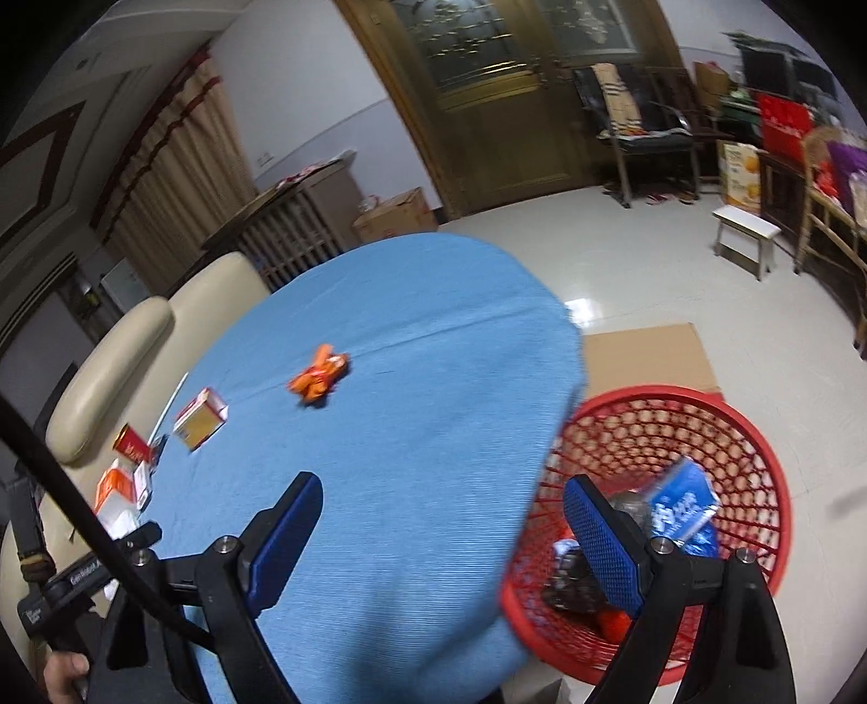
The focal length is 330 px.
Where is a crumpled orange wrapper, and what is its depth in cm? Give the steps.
Pixel: (320, 380)
Edges: (300, 398), (338, 353)
Apparent size = √((338 - 300)² + (398 - 353)²) = 59 px
Actual size ≈ 6.3 cm
Distance from the camera = focal length · actual size / apparent size = 330 · 6.3 / 59 = 35.2 cm
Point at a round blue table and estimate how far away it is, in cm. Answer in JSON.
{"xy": [412, 412], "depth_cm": 27.5}
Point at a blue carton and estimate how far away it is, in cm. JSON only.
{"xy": [683, 507], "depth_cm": 20.2}
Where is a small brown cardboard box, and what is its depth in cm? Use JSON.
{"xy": [199, 418], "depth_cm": 38.7}
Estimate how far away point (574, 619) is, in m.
0.210
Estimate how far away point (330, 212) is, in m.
1.902
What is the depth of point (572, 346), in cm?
27.5
